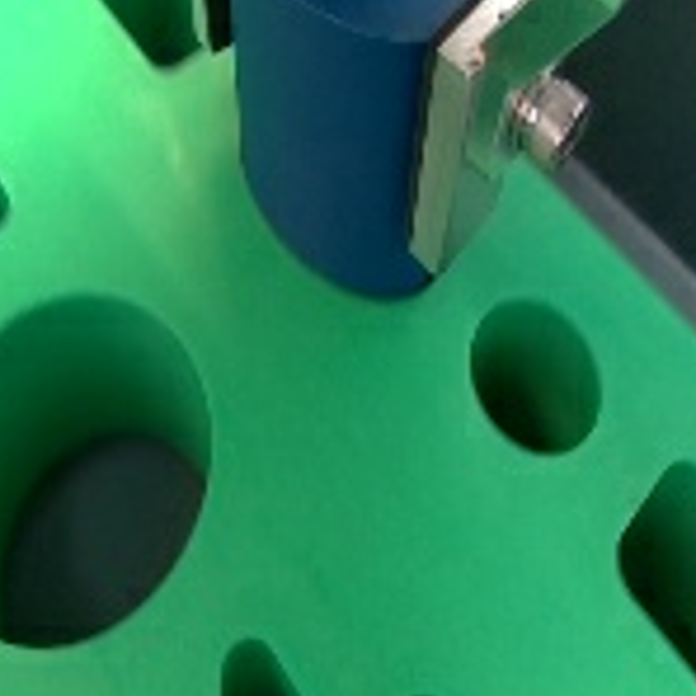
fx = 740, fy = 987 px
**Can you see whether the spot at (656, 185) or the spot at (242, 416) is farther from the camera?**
spot at (656, 185)

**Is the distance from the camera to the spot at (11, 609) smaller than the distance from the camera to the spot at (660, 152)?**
Yes.

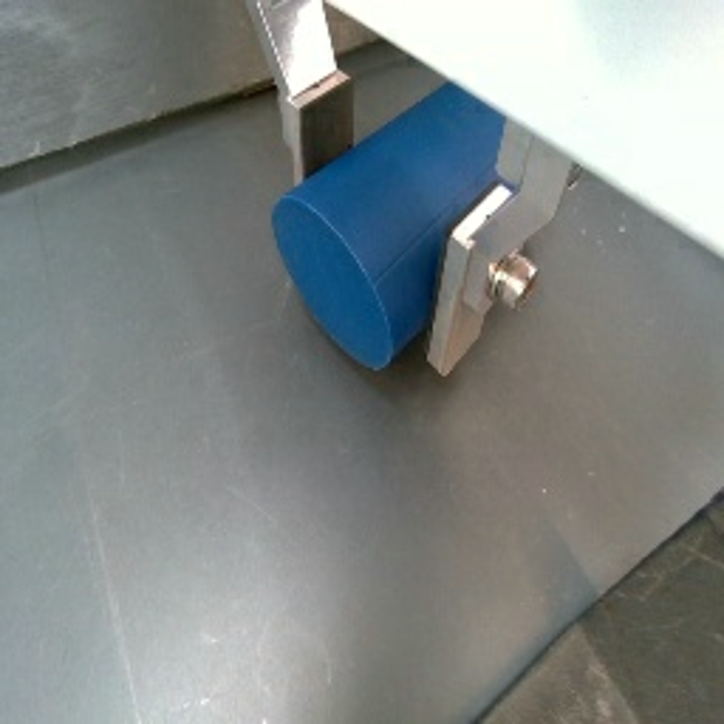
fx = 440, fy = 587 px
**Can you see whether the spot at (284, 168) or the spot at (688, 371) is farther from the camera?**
spot at (284, 168)

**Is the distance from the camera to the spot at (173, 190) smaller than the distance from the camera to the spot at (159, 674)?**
No.

